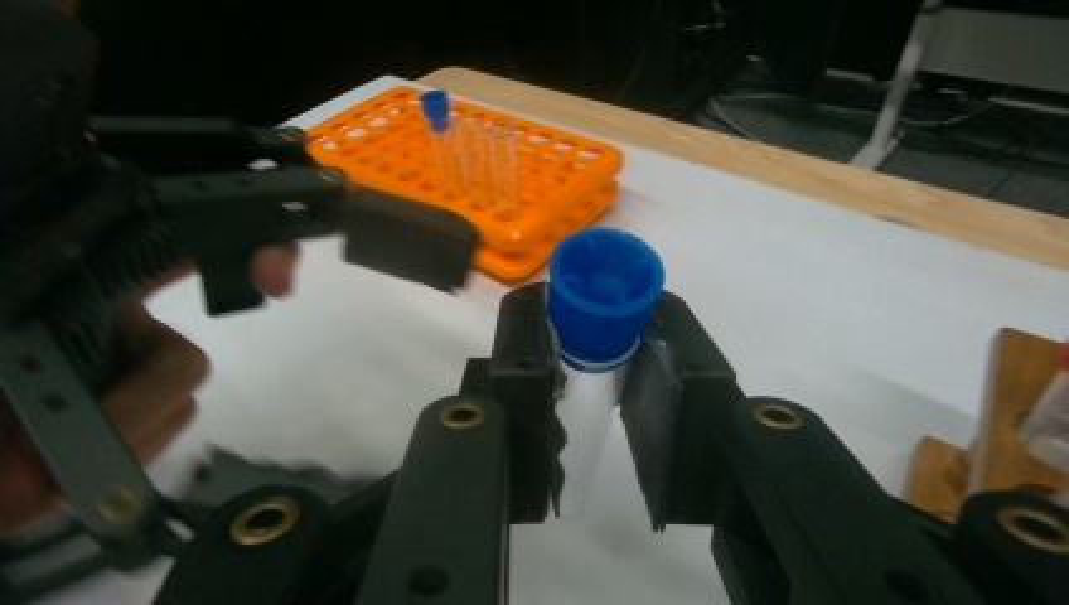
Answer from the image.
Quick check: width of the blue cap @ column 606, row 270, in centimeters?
1.3 cm
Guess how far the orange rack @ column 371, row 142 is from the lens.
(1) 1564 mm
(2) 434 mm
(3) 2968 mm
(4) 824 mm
2
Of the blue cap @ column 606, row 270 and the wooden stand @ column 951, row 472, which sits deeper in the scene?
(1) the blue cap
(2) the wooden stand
2
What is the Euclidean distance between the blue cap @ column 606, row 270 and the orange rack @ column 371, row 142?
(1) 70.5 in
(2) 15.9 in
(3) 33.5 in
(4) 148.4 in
2
